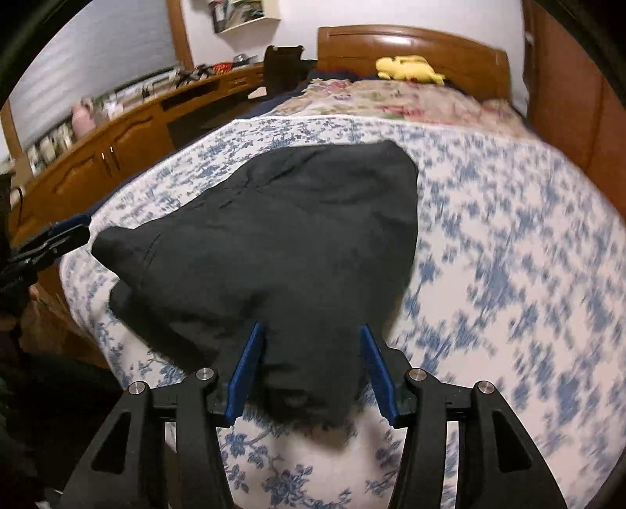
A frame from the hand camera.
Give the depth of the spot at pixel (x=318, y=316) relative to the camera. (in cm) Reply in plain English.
The picture puts the spot at pixel (x=318, y=316) at a depth of 12.1 cm.

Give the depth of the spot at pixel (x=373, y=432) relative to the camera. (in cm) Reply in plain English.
The picture puts the spot at pixel (x=373, y=432) at a depth of 13.9 cm.

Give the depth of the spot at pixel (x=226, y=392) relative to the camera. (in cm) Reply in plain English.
The picture puts the spot at pixel (x=226, y=392) at a depth of 6.8 cm.

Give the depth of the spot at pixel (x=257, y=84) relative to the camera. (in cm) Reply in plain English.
The picture puts the spot at pixel (x=257, y=84) at a depth of 141.0 cm.

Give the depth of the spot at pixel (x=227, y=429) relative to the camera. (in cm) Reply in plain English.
The picture puts the spot at pixel (x=227, y=429) at a depth of 14.1 cm.

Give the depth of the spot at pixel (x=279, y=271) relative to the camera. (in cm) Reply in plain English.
The picture puts the spot at pixel (x=279, y=271) at a depth of 13.2 cm.

